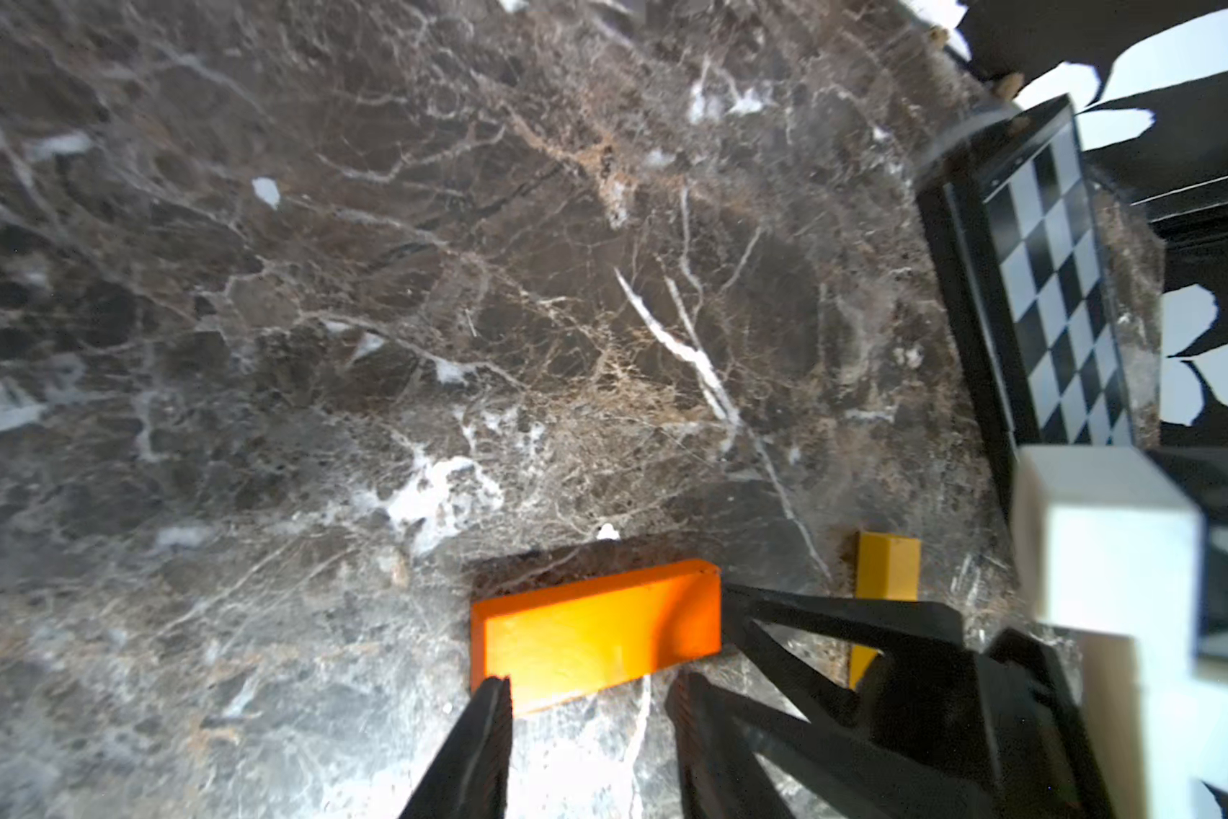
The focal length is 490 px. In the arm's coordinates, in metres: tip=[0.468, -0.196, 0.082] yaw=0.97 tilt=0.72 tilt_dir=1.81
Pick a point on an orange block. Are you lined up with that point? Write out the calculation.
Orange block: pixel (576, 638)
Going straight down, the gripper lands at: (501, 619)
Gap right in the picture ≈ 0.023 m
Gap up in the picture ≈ -0.009 m
Picture right, in the arm's axes = (cos(yaw), sin(yaw)) = (cos(0.97), sin(0.97)) = (0.565, 0.825)
Picture up, in the arm's axes = (-sin(yaw), cos(yaw)) = (-0.825, 0.565)
Move = gap right × picture right + gap up × picture up = 0.023 × (0.565, 0.825) + (-0.009) × (-0.825, 0.565) = (0.020, 0.014) m
New position = tip + move = (0.468, -0.196) + (0.020, 0.014) = (0.488, -0.182) m
Length of the move = √(0.020² + 0.014²) = 0.024 m
Lined up (within 0.02 m)? 0.024 ≥ 0.02, so no
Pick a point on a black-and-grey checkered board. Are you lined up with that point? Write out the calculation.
Black-and-grey checkered board: pixel (1038, 205)
Going straight down, the gripper lands at: (501, 619)
Gap right in the picture ≈ 0.310 m
Gap up in the picture ≈ 0.170 m
Picture right, in the arm's axes = (cos(yaw), sin(yaw)) = (cos(0.97), sin(0.97)) = (0.565, 0.825)
Picture up, in the arm's axes = (-sin(yaw), cos(yaw)) = (-0.825, 0.565)
Move = gap right × picture right + gap up × picture up = 0.310 × (0.565, 0.825) + 0.170 × (-0.825, 0.565) = (0.035, 0.352) m
New position = tip + move = (0.468, -0.196) + (0.035, 0.352) = (0.503, 0.156) m
Length of the move = √(0.035² + 0.352²) = 0.354 m
Lined up (within 0.02 m)? 0.354 ≥ 0.02, so no
